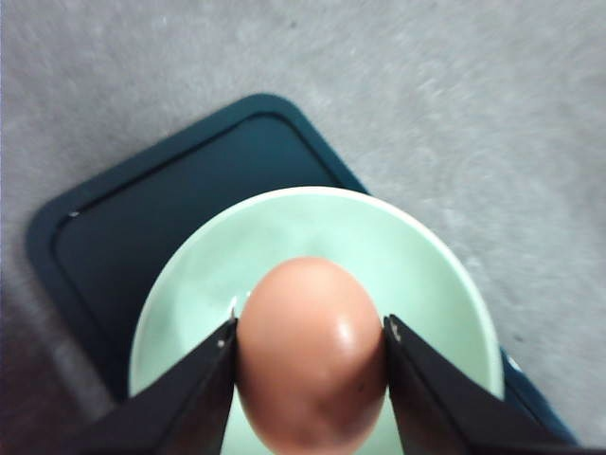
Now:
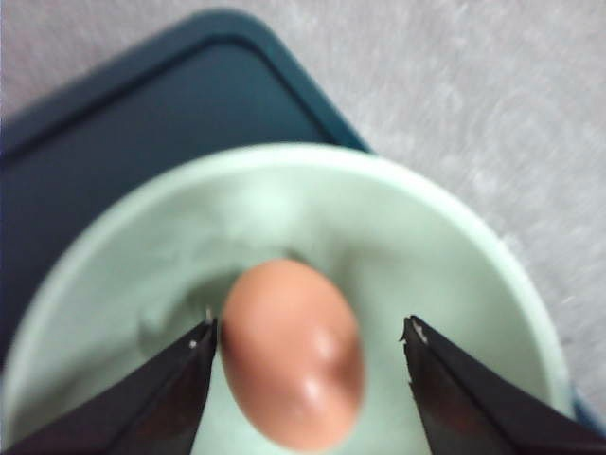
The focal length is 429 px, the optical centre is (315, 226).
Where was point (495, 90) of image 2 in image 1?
[462, 152]
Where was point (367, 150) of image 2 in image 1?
[366, 193]
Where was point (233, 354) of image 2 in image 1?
moved
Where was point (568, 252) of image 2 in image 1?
[518, 273]
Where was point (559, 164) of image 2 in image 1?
[511, 207]
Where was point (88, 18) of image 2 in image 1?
[169, 97]
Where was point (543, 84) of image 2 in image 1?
[500, 148]
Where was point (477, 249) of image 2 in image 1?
[434, 253]
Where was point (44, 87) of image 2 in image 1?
[138, 144]
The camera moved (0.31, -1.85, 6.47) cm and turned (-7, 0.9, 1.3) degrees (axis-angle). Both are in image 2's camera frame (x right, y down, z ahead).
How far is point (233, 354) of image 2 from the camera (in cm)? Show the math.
In image 1: it moved, so can't triangulate
Estimated depth ≈ 11.8 cm
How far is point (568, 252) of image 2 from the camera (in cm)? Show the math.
In image 1: (518, 273)
Lens distortion: small
Without the rotation = (518, 273) rotated by (7, -0.9, -1.3) degrees = (509, 216)
Shift in x = 509 - 568 = -59 px
Pixels from centre = 509 - 315 = 194 px
Depth = (focal length · move right - pixels from centre · move ahead) / shift = (429 · 0.31 - 194 · 6.47) / (-59) = (132.99 - 1255.18) / (-59) = -1122.19 / (-59) = 19.0 cm
